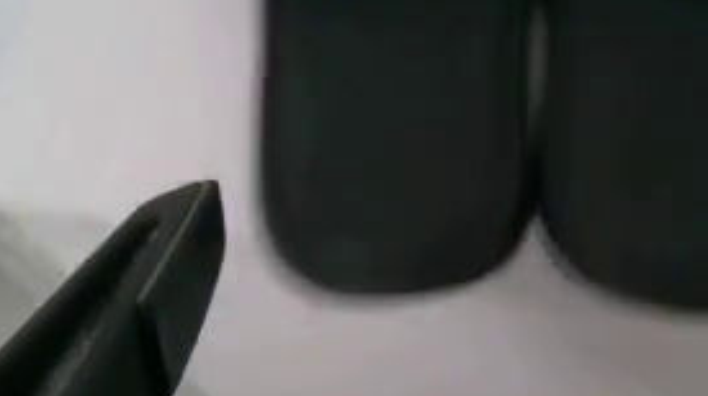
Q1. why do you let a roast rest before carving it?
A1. Resting lets the juices settle back into the meat so fewer run out when you cut it.

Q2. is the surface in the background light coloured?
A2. Yes, the background surface is a pale whitish colour.

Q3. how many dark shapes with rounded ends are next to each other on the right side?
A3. Two of them

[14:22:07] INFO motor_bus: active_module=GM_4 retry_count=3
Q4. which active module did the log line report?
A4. GM_4

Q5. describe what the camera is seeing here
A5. A blurry close-up of dark, round-ended objects against a pale surface, with a pointed black gripper finger coming in from the lower left.

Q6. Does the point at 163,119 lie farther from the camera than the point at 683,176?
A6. Yes

